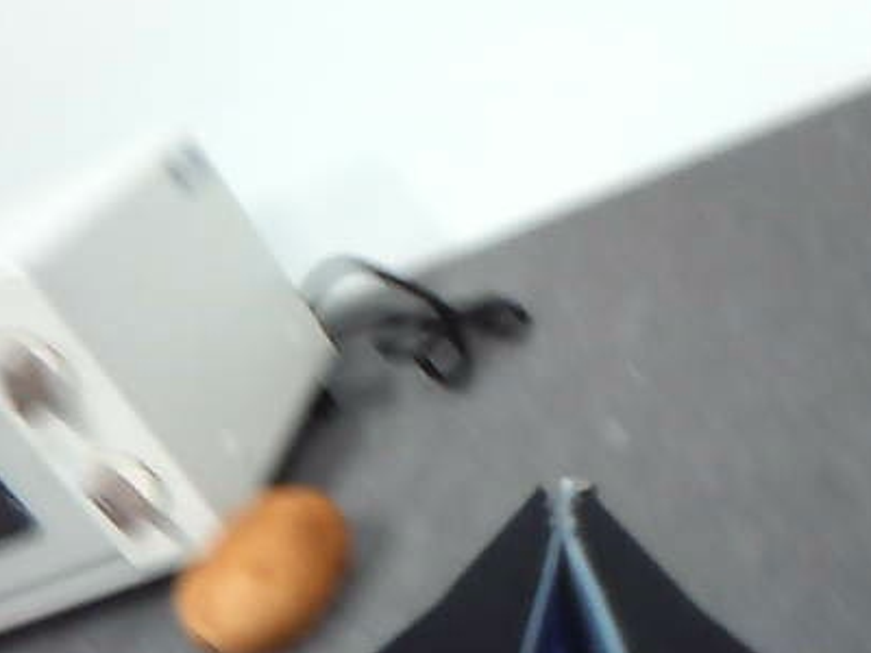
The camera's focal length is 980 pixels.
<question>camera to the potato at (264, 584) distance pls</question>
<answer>About 0.45 meters.</answer>
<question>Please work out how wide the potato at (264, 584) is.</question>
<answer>About 0.06 meters.</answer>
